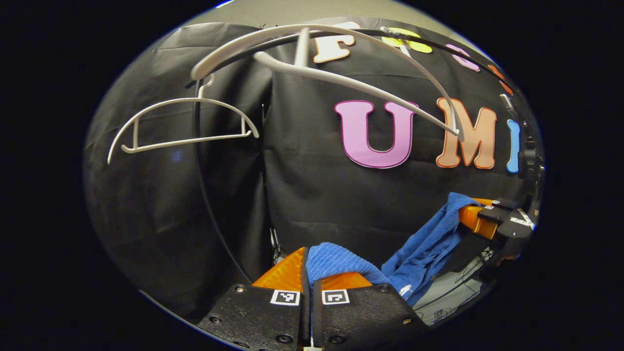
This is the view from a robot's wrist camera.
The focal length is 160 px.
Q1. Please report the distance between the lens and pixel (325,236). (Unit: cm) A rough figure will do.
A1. Approximately 70 cm.

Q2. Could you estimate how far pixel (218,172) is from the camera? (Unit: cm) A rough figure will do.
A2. Approximately 48 cm.

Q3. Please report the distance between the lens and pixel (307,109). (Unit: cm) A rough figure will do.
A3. Approximately 62 cm.

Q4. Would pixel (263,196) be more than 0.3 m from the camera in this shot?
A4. Yes.

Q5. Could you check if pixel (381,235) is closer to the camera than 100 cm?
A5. Yes.

